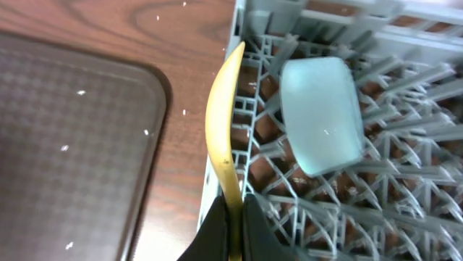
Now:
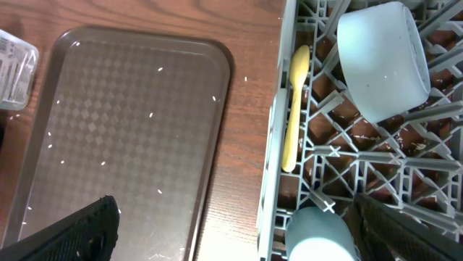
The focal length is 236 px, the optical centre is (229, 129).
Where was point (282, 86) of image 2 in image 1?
hidden
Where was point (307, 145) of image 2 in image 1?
[247, 190]
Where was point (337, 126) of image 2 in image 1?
[278, 171]
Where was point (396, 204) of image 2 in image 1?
[331, 251]
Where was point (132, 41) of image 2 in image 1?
[45, 54]
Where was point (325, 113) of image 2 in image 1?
[266, 157]
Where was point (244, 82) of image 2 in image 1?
[183, 115]
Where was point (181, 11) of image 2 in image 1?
[113, 27]
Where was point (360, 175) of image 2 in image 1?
[299, 221]
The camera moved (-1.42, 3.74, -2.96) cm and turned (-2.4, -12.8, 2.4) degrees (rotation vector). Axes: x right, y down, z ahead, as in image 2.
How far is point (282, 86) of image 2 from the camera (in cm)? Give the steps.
Match in image 1: hidden, so can't triangulate
Depth by eye ≈ 22.8 cm
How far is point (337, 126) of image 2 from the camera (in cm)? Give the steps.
Match in image 1: (278, 171)
Lens distortion: small
Corrected for the turn = (278, 171) rotated by (2.4, 12.8, -2.4) degrees = (338, 160)
Disparity in y = 160 - 126 = 34 px
Pixels from centre = 160 - 129 = 31 px
Depth = (focal length * move down - pixels from centre * move ahead) / disparity = (236 * 3.74 - 31 * (-2.96)) / 34 = (882.64 - (-91.76)) / 34 = 974.4 / 34 = 28.7 cm
